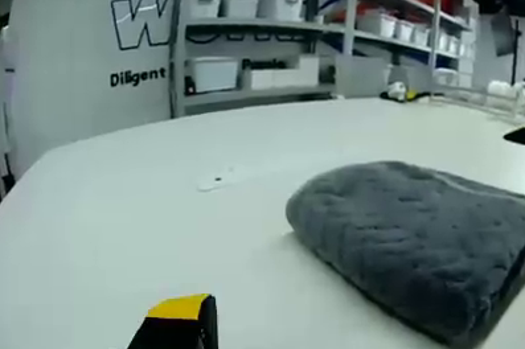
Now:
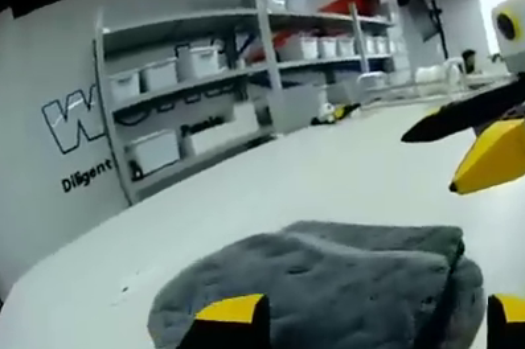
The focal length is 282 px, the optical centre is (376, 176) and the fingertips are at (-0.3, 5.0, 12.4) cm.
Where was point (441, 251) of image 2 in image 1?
out of view
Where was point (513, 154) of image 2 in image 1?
out of view
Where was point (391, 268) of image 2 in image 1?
[499, 206]
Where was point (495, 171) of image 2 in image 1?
out of view
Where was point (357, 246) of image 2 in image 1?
[471, 188]
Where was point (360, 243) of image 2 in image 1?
[472, 187]
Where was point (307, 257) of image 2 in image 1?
[441, 185]
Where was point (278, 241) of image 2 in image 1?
[414, 170]
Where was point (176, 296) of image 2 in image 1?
[336, 184]
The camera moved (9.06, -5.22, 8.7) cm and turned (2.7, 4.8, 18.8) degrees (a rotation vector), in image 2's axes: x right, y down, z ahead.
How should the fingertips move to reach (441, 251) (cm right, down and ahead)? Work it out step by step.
In image 1: out of view, so can't triangulate
Depth by eye ≈ 17.4 cm
Right of the camera ≈ 4.2 cm
Down from the camera ≈ 4.9 cm
From the fingertips = (right, down, depth) - fingertips = (4.2, 4.9, 17.4) - (-0.3, 5.0, 12.4) = (4.5, -0.1, 5.0) cm
If I closed now, would that point be between the fingertips? no
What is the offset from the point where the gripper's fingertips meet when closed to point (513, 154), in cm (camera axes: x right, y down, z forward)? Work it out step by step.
In image 1: out of view, so can't triangulate
Depth by eye ≈ 13.3 cm
Right of the camera ≈ 7.1 cm
Down from the camera ≈ -1.2 cm
From the fingertips = (right, down, depth) - fingertips = (7.1, -1.2, 13.3) - (-0.3, 5.0, 12.4) = (7.4, -6.2, 0.9) cm
If I closed now, would that point be between the fingertips? no
